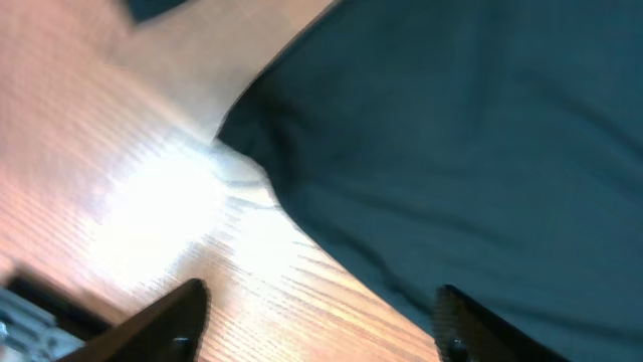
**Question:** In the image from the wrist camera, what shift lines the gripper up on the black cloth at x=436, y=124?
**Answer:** In the plane at right angles to the fingers, the tool must move to align with the black cloth at x=436, y=124 by 7.8 centimeters to the right and 0.9 centimeters up.

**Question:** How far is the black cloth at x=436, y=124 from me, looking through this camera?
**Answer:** Seen from the camera, the black cloth at x=436, y=124 lies at a depth of 22.3 centimeters.

